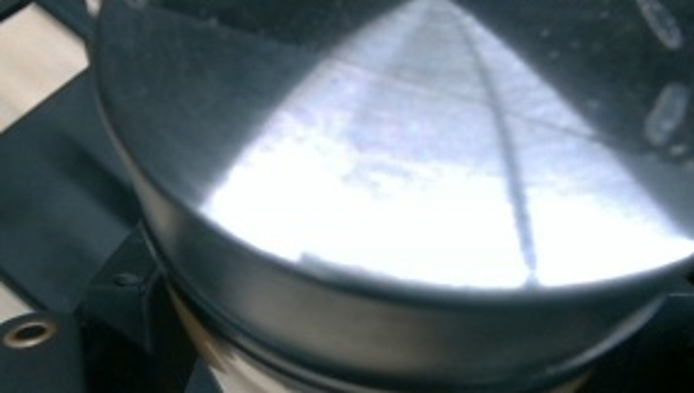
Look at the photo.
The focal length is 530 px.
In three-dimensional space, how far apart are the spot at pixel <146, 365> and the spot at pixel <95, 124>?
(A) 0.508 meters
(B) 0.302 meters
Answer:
A
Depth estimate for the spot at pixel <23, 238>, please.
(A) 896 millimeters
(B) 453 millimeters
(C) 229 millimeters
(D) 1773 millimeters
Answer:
B
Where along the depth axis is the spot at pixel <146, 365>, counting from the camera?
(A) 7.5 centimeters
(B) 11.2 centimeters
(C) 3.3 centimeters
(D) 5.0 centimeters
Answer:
A
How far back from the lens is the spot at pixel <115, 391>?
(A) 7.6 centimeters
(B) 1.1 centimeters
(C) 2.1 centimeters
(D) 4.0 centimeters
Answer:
A
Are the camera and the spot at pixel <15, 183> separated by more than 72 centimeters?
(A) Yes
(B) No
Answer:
B
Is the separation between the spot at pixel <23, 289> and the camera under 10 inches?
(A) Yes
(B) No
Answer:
B
